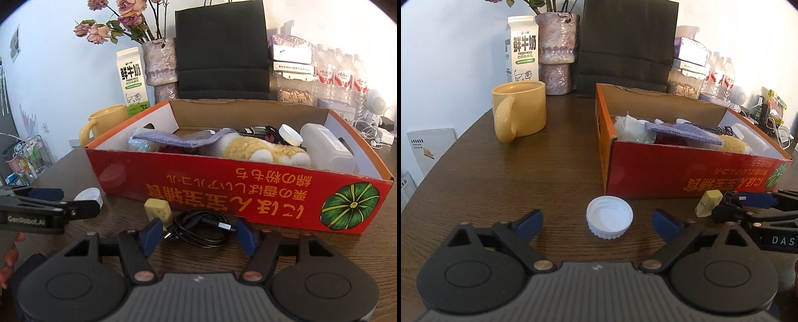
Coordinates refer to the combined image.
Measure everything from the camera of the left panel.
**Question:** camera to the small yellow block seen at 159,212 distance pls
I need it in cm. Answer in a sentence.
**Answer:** The camera is separated from the small yellow block seen at 159,212 by 15.9 centimeters.

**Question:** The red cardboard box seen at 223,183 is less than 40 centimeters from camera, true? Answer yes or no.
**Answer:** yes

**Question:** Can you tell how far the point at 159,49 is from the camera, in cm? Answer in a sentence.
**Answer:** From the lens, the point at 159,49 is about 43.2 centimeters away.

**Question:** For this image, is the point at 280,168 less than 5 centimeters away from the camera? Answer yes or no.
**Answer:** no

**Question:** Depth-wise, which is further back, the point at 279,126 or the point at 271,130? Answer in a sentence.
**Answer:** Given the point at 279,126 and the point at 271,130, the farther one from the lens is the point at 279,126.

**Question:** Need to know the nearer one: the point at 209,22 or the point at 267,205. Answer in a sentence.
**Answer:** Of the point at 209,22 and the point at 267,205, nearest the camera position is the point at 267,205.

